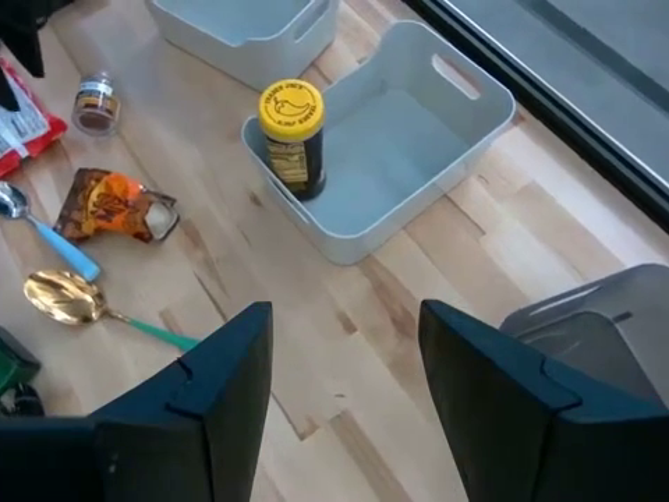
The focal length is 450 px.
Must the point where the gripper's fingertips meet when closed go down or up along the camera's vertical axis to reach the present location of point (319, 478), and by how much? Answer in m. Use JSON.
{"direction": "down", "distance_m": 0.152}

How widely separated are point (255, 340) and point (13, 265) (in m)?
0.42

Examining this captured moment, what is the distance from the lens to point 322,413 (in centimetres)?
35.5

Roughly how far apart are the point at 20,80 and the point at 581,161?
58.8 centimetres

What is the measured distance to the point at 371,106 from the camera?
46.2 centimetres

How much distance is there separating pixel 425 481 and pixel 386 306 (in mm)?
135

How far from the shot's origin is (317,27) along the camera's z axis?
45.1 centimetres

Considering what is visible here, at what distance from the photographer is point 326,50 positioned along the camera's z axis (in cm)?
49.9

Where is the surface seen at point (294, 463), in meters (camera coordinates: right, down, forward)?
(-0.030, 0.160, 0.342)

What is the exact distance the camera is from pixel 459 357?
0.09m

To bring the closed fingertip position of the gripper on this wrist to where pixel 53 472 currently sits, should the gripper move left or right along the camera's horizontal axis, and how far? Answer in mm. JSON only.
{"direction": "left", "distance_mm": 27}

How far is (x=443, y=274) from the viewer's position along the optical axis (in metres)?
0.40

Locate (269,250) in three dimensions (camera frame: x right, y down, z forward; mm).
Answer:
(-59, -1, 408)

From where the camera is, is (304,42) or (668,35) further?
(668,35)

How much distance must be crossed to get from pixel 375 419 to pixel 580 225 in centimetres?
25.1

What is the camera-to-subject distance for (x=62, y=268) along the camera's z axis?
40.0cm

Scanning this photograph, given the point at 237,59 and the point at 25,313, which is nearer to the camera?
the point at 25,313

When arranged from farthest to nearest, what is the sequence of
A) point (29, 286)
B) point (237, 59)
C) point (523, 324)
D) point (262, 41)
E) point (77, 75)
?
point (77, 75)
point (237, 59)
point (262, 41)
point (29, 286)
point (523, 324)

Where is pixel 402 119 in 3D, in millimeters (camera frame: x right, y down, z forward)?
(67, -132, 457)

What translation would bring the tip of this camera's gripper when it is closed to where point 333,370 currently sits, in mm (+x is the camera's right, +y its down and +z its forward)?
(-6, 78, 258)

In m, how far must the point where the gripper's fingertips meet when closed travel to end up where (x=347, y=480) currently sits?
0.27

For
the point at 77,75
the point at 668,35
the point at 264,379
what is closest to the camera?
the point at 264,379

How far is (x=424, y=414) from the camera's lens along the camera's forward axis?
0.35 m

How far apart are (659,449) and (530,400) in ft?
0.07

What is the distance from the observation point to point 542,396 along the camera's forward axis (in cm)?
6.4

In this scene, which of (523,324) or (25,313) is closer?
(523,324)

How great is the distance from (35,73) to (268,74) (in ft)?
0.74
